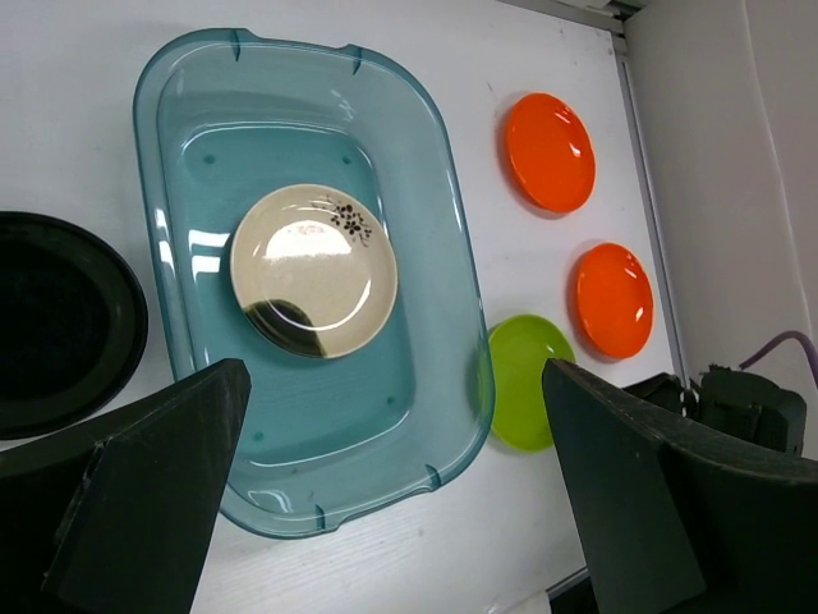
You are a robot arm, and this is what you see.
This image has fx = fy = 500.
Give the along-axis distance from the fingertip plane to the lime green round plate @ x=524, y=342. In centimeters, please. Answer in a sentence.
In the pointing direction, the distance still to close between the jaws and the lime green round plate @ x=524, y=342 is 25.1 cm.
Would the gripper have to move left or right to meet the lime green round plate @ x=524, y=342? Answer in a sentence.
To grasp the lime green round plate @ x=524, y=342, the jaws have to slide right.
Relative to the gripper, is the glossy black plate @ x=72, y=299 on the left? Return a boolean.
True
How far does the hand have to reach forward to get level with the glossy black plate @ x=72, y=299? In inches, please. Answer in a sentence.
The fingertips would come level with the glossy black plate @ x=72, y=299 after a forward move of 5.6 in.
